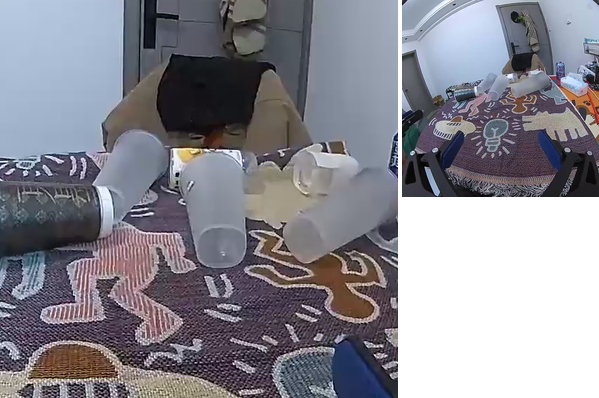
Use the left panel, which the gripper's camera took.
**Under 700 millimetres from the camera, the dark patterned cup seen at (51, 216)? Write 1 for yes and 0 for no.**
1

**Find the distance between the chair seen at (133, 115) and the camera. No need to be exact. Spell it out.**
one thousand two hundred thirty millimetres

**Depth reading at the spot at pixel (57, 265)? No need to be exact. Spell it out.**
four hundred twenty-nine millimetres

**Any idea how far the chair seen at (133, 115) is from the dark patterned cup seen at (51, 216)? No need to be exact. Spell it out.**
eight hundred forty-five millimetres

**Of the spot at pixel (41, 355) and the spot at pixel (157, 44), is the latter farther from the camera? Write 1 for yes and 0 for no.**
1

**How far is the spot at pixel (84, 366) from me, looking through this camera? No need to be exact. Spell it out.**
two hundred ninety-eight millimetres

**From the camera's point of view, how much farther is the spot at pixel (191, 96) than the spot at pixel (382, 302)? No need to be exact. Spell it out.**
seven hundred eighty-eight millimetres

